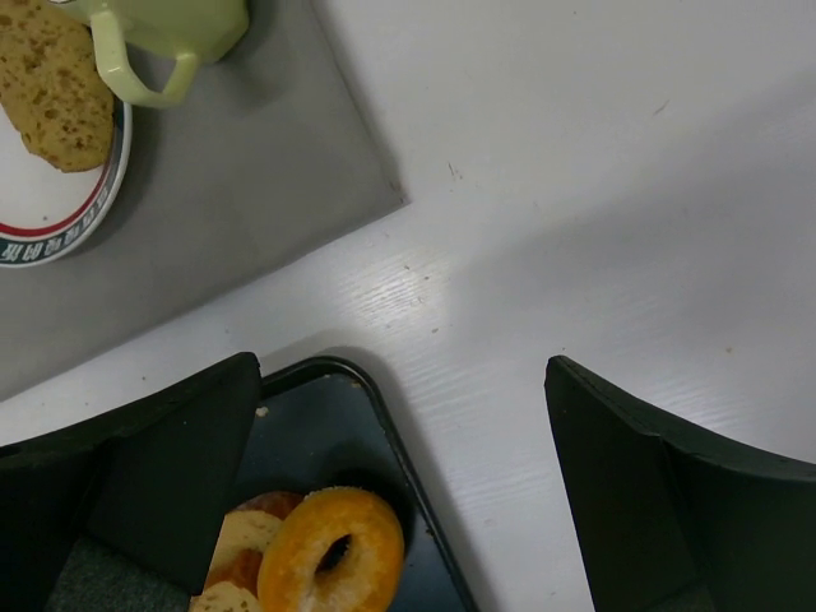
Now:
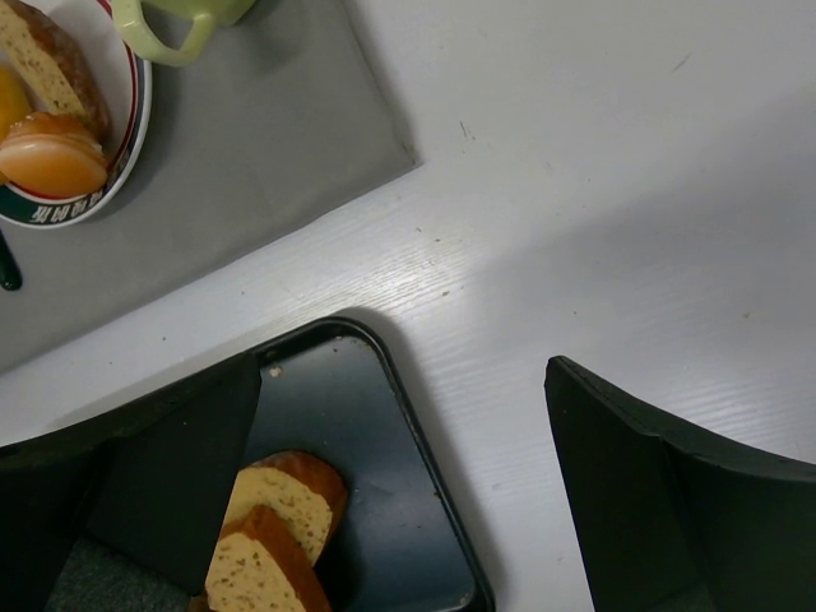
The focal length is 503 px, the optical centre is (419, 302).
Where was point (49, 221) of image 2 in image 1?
[20, 259]
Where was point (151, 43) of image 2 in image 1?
[134, 88]
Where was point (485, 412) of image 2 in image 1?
[476, 448]
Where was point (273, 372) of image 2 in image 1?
[259, 412]
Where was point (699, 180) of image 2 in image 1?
[680, 220]
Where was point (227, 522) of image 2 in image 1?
[214, 566]
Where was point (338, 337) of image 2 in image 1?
[326, 375]
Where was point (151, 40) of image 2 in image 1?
[134, 83]
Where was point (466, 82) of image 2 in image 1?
[452, 122]
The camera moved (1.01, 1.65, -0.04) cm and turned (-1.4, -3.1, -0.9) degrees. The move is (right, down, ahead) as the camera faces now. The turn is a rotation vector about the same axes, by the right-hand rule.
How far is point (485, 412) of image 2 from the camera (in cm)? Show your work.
In image 1: (476, 448)
Lens distortion: small
With the camera's turn undone = (476, 448) rotated by (1.4, 3.1, 0.9) degrees = (501, 437)
Parallax in y = 437 - 412 = 25 px
Pixels from centre = 437 - 302 = 135 px
Depth = (focal length * move down - pixels from centre * move ahead) / parallax = (503 * 1.65 - 135 * (-0.04)) / 25 = (829.95 - (-5.4)) / 25 = 835.35 / 25 = 33.4 cm
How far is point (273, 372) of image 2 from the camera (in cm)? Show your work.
In image 1: (259, 412)
Lens distortion: small
With the camera's turn undone = (259, 412) rotated by (1.4, 3.1, 0.9) degrees = (288, 395)
Parallax in y = 395 - 372 = 23 px
Pixels from centre = 395 - 302 = 93 px
Depth = (focal length * move down - pixels from centre * move ahead) / parallax = (503 * 1.65 - 93 * (-0.04)) / 23 = (829.95 - (-3.72)) / 23 = 833.67 / 23 = 36.2 cm
